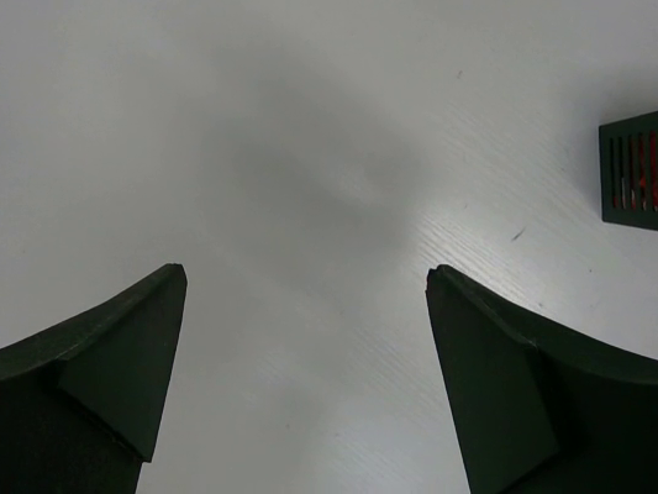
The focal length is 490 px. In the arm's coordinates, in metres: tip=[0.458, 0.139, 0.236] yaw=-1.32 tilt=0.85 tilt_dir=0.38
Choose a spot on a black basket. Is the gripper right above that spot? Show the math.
Black basket: pixel (646, 192)
Going straight down, the gripper lands at: (351, 226)
Gap right in the picture ≈ 0.191 m
Gap up in the picture ≈ 0.025 m
Picture right, in the arm's axes = (cos(yaw), sin(yaw)) = (cos(-1.32), sin(-1.32)) = (0.248, -0.969)
Picture up, in the arm's axes = (-sin(yaw), cos(yaw)) = (0.969, 0.248)
Move = gap right × picture right + gap up × picture up = 0.191 × (0.248, -0.969) + 0.025 × (0.969, 0.248) = (0.072, -0.179) m
New position = tip + move = (0.458, 0.139) + (0.072, -0.179) = (0.530, -0.040) m
Length of the move = √(0.072² + (-0.179)²) = 0.193 m
Lined up (within 0.02 m)? 0.193 ≥ 0.02, so no
